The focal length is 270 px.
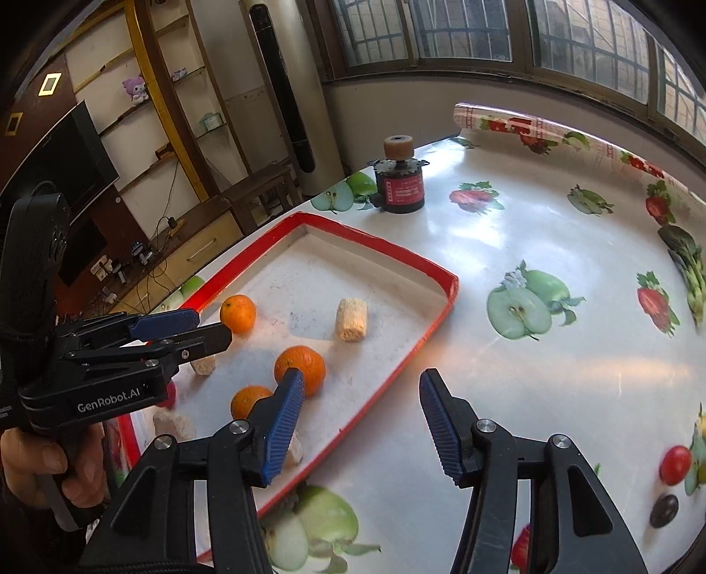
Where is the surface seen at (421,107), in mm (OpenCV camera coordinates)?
(340, -1090, 1193)

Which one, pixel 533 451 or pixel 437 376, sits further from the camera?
pixel 437 376

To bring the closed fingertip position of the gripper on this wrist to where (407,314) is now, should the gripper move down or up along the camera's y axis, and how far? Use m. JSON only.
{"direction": "up", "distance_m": 0.028}

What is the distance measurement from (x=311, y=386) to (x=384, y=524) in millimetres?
104

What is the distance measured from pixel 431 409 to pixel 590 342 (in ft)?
0.566

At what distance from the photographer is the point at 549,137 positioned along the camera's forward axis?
0.283m

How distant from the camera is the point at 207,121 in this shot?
4.257ft

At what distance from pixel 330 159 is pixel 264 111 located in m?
0.659

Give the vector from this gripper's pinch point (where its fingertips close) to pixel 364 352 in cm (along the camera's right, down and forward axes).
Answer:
(0.2, 0.0, 7.3)

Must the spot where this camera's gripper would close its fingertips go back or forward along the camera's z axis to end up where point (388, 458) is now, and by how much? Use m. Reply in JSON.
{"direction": "forward", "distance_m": 0.023}

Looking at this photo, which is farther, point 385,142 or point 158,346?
point 385,142

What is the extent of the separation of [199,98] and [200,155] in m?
0.440

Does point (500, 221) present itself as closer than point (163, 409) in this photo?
No

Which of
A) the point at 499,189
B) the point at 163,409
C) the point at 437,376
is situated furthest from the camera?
the point at 499,189

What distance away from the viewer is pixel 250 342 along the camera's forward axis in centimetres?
22.7

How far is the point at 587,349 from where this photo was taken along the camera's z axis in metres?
0.159

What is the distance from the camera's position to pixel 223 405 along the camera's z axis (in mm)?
192

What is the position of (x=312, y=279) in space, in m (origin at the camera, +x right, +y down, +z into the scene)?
(-0.046, -0.024, 0.261)

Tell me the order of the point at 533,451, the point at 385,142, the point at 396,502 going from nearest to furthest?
1. the point at 533,451
2. the point at 396,502
3. the point at 385,142

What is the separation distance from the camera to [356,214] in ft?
1.077

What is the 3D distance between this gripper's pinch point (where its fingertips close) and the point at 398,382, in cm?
6.4

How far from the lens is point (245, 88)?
138.0 cm

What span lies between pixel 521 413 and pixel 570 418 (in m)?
0.041

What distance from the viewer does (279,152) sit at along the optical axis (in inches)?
70.65

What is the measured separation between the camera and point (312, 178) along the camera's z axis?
1804 millimetres

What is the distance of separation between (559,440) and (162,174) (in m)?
2.151

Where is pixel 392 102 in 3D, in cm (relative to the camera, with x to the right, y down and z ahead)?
(19.4, -120.2, 129.0)
